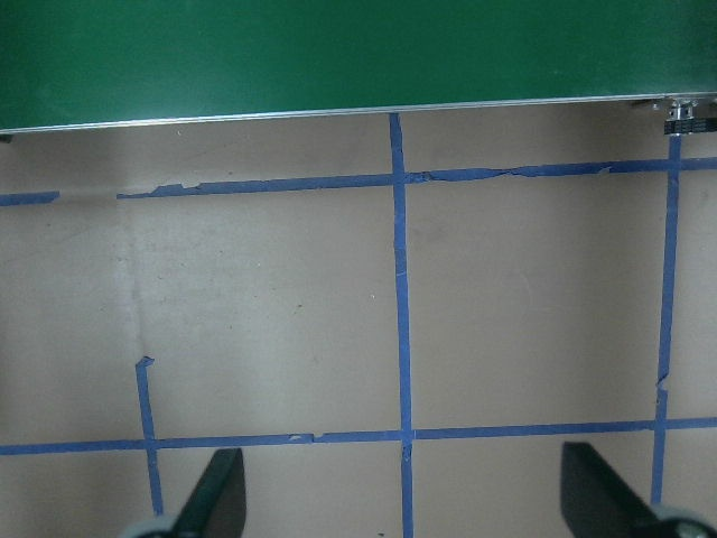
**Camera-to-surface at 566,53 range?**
36.8 centimeters.

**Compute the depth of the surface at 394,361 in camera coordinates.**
48.1 centimeters.

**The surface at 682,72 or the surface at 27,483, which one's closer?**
The surface at 682,72.

